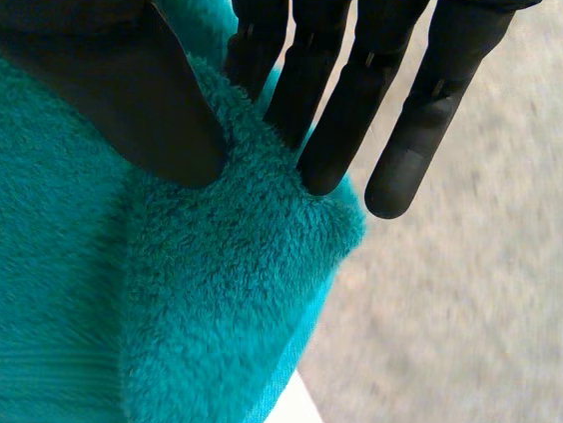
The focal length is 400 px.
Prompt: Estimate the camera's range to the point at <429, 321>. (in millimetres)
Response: around 600 millimetres

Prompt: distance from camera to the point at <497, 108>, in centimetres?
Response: around 58.7 centimetres

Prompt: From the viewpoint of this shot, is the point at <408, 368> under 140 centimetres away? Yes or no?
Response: yes

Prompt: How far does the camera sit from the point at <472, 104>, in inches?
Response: around 23.6 inches

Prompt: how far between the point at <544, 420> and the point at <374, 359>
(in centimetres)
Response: around 22.8 centimetres

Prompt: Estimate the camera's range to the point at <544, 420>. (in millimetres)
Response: around 542 millimetres

